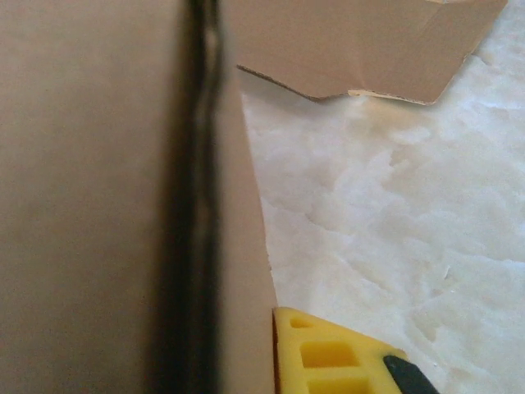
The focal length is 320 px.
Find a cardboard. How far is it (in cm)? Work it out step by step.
Pixel: (399, 49)
Opposite edges: (237, 52), (472, 52)
Apparent span = 472 − 237 = 235 px
True span ≈ 18.4 cm
Depth = focal length × true span ÷ apparent span = 320 × 18.4 ÷ 235 = 25.1 cm
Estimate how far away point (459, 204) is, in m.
0.180
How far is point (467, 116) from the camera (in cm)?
21.6
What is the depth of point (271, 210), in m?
0.193
